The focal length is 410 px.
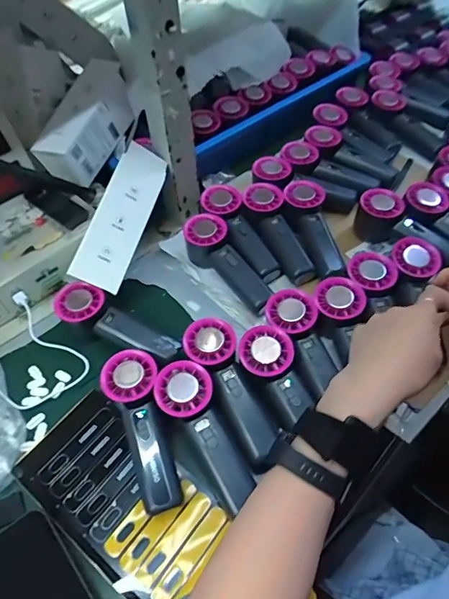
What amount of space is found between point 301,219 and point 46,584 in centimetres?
49.9

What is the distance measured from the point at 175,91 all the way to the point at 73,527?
46.6 cm

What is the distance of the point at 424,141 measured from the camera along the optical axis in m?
0.726

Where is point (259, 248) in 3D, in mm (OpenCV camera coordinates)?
(47, -68, 551)

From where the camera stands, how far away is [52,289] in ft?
1.794

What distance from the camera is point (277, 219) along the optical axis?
0.562 meters

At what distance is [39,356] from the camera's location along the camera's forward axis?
1.617 feet

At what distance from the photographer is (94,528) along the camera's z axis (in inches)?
15.06

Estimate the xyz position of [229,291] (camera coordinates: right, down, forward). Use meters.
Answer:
(0.006, -0.011, 0.539)

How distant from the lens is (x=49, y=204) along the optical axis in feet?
1.834

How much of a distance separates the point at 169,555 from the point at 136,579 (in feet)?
0.108

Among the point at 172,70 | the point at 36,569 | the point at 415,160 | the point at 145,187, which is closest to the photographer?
the point at 36,569

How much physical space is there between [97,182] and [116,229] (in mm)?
158

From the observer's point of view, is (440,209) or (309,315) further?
(440,209)

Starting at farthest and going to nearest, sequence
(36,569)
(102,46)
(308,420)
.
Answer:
1. (102,46)
2. (36,569)
3. (308,420)

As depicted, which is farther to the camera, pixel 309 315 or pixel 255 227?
pixel 255 227

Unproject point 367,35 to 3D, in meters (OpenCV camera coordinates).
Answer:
(0.357, -0.658, 1.025)

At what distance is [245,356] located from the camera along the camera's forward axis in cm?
43.4

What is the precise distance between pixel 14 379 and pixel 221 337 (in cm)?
25.0

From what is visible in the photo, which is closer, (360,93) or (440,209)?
(440,209)

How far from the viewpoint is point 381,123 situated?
733mm

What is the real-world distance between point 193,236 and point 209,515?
32.7cm

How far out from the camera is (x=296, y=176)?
2.041 feet
